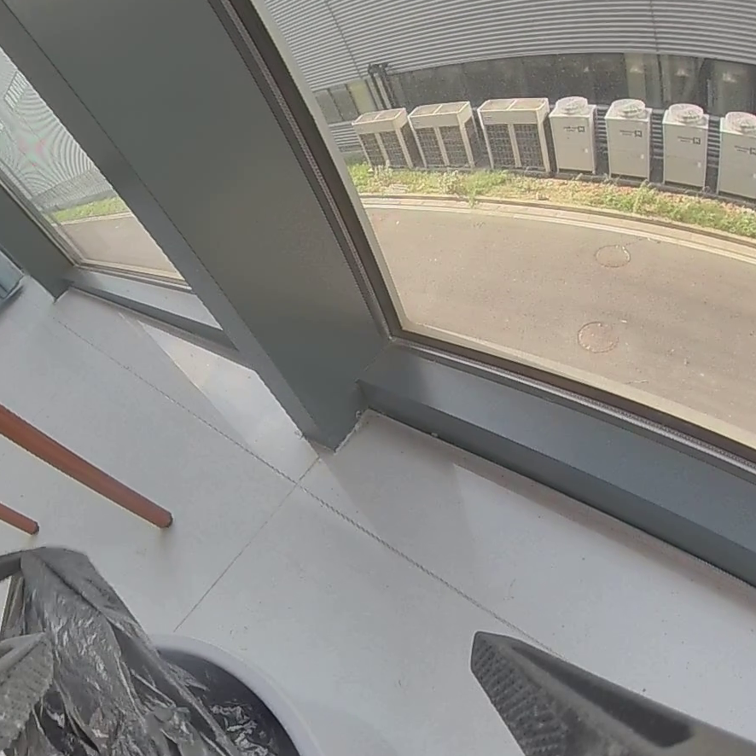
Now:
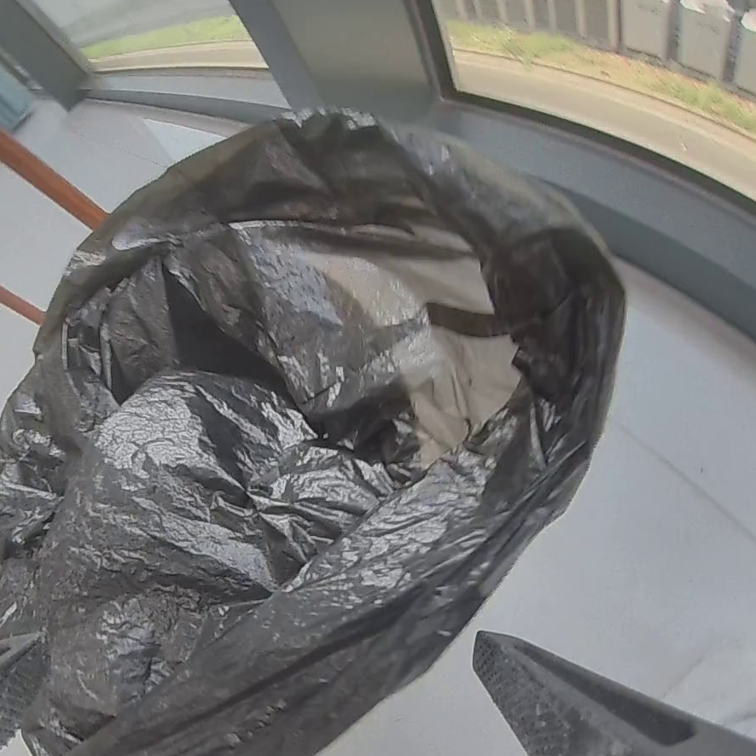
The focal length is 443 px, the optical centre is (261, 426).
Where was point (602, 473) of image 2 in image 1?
hidden
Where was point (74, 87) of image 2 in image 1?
[60, 276]
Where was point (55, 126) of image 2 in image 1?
[41, 311]
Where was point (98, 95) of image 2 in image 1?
[82, 287]
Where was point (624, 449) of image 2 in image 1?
hidden
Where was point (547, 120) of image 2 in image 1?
[485, 359]
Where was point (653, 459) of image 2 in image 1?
hidden
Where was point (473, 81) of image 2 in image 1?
[419, 318]
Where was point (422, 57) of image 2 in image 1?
[369, 308]
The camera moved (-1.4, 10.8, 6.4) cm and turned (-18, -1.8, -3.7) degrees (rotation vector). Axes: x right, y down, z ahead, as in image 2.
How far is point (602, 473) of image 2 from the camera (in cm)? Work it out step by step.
Match in image 1: hidden, so can't triangulate
Estimated depth ≈ 27.5 cm
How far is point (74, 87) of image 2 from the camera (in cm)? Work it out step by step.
Match in image 1: (60, 276)
Lens distortion: too large to triangulate
Estimated depth ≈ 126.0 cm
